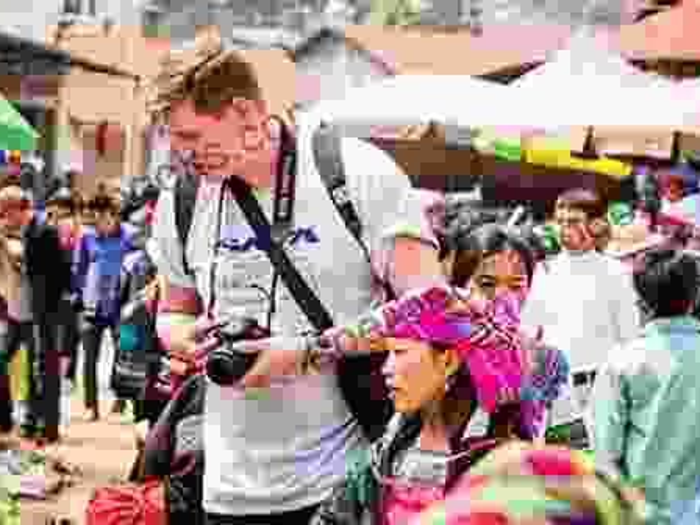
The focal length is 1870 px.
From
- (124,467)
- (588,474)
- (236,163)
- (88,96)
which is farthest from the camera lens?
(88,96)

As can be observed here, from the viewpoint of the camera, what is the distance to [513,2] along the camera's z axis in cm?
6914

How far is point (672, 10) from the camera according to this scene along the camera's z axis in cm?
3595

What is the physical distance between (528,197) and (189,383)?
26946 mm

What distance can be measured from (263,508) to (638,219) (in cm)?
933

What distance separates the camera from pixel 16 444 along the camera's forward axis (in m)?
10.4

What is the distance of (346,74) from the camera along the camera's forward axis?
51925 millimetres

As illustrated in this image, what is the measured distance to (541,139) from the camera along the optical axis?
52.0ft

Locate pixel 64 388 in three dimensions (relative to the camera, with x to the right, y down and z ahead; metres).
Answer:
(-2.41, 1.06, 15.78)

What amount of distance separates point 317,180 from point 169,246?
358mm

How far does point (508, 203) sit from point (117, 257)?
16939 millimetres

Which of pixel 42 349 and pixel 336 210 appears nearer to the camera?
pixel 336 210

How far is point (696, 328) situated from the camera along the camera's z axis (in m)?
5.74

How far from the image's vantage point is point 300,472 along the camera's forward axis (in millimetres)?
3626

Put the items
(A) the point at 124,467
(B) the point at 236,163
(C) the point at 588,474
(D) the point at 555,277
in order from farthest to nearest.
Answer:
(A) the point at 124,467
(D) the point at 555,277
(B) the point at 236,163
(C) the point at 588,474

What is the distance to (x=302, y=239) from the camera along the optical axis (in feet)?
11.7

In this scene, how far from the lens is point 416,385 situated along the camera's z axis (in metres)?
3.58

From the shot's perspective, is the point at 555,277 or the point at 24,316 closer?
the point at 555,277

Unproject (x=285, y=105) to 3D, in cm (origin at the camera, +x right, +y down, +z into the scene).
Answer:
(-14, -33, 396)

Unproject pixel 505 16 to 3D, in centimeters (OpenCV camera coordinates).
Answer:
(570, -903, 6888)

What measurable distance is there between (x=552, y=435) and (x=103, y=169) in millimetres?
42933

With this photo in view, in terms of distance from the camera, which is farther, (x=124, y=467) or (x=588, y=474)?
(x=124, y=467)

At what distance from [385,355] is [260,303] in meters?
0.26
